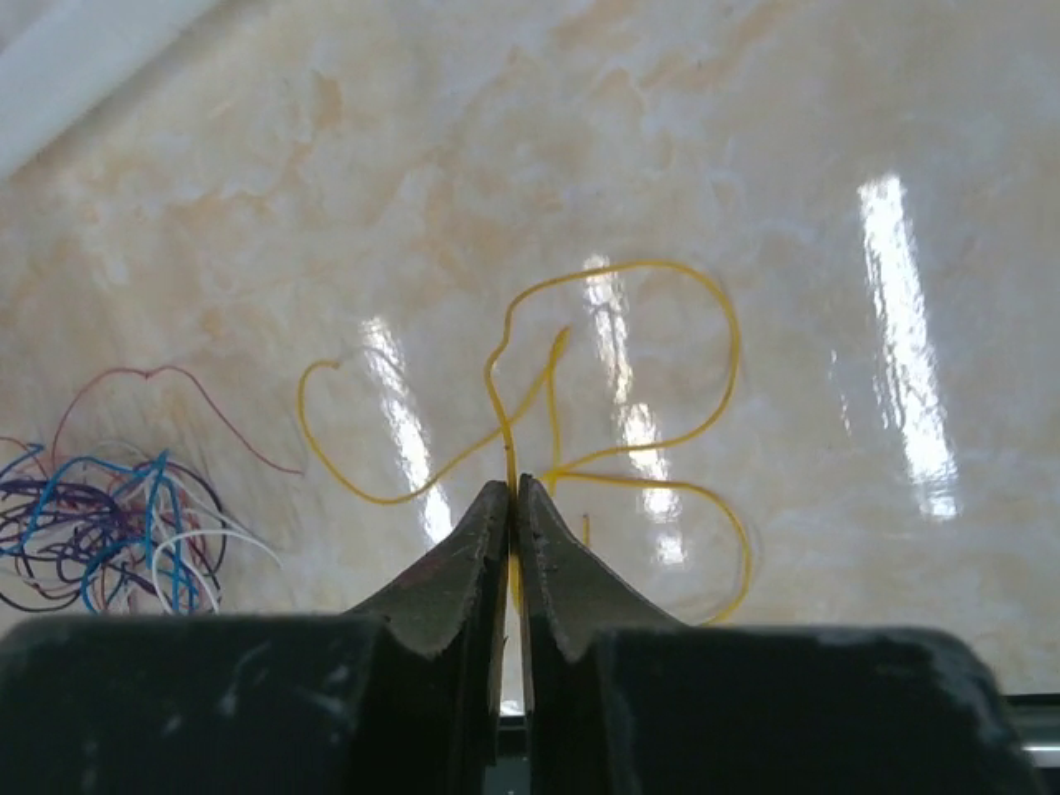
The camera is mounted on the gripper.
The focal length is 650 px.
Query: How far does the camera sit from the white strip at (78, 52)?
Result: 234 mm
